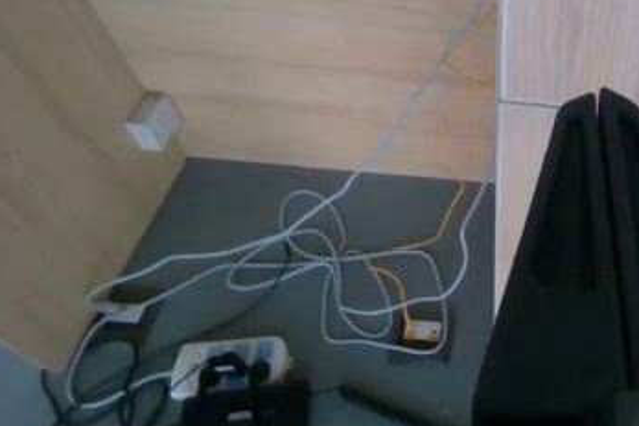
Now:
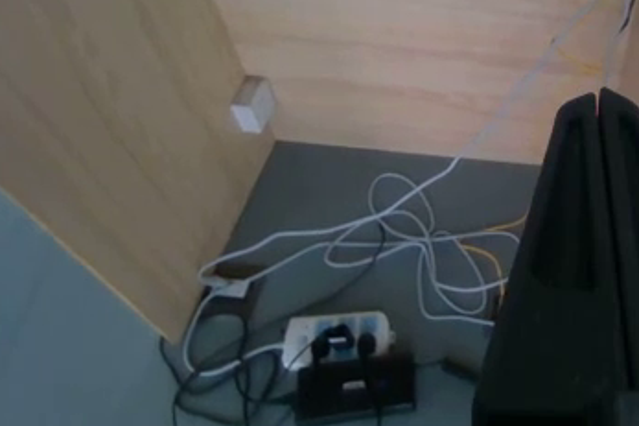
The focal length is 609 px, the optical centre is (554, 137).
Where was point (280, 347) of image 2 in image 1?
[169, 376]
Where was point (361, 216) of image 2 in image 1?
[268, 235]
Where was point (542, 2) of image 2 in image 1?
[434, 17]
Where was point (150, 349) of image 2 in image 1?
[30, 381]
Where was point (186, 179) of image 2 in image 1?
[68, 202]
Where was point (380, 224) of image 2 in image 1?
[287, 243]
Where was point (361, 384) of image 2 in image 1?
[248, 414]
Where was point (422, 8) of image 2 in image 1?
[313, 23]
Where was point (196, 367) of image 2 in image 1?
[77, 399]
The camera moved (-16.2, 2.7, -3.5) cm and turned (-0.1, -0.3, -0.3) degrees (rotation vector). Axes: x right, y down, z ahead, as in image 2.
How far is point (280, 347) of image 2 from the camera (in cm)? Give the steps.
In image 1: (169, 376)
Lens distortion: small
With the camera's turn undone = (169, 376) rotated by (0.1, 0.3, 0.3) degrees = (172, 372)
Shift in x = 172 − 280 = -108 px
Pixels from centre = 172 − 554 = -382 px
Depth = (focal length × move right − pixels from centre × move ahead) / shift = (609 × (-16.2) − (-382) × (-3.5)) / (-108) = (-9865.8 − 1337) / (-108) = -11202.8 / (-108) = 103.7 cm
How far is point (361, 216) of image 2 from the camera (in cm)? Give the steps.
In image 1: (268, 235)
Lens distortion: small
With the camera's turn undone = (268, 235) rotated by (0.1, 0.3, 0.3) degrees = (271, 232)
Shift in x = 271 − 361 = -90 px
Pixels from centre = 271 − 554 = -283 px
Depth = (focal length × move right − pixels from centre × move ahead) / shift = (609 × (-16.2) − (-283) × (-3.5)) / (-90) = (-9865.8 − 990.5) / (-90) = -10856.3 / (-90) = 120.6 cm
